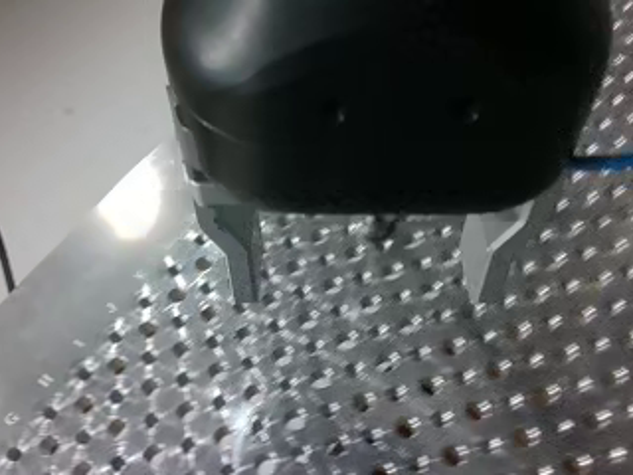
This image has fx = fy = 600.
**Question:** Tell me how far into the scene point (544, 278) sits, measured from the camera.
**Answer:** 26.9 cm

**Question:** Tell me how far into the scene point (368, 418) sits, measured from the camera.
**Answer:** 24.2 cm

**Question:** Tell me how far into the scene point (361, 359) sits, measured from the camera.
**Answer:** 25.6 cm

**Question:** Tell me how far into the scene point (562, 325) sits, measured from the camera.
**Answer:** 25.6 cm

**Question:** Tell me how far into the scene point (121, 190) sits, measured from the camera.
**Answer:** 32.3 cm

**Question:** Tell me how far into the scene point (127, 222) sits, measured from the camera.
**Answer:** 31.1 cm

